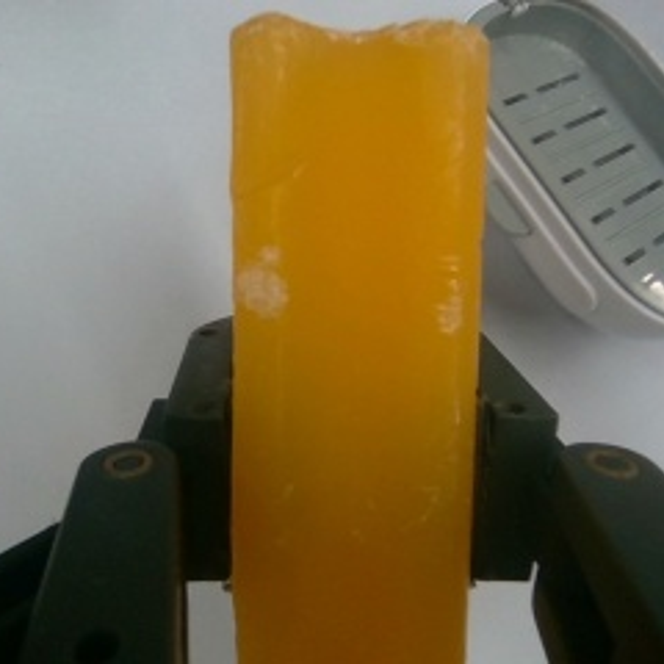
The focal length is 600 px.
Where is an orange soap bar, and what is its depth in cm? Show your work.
Position in the image: (358, 103)
Endpoints: (236, 338), (477, 338)
Size in the image = 477 - 236 = 241 px
Physical size ≈ 3.0 cm
Depth = focal length · physical size / size in the image = 600 · 3.0 / 241 = 7.5 cm
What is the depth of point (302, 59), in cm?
7.0
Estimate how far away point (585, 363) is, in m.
0.223
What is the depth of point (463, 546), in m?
0.076
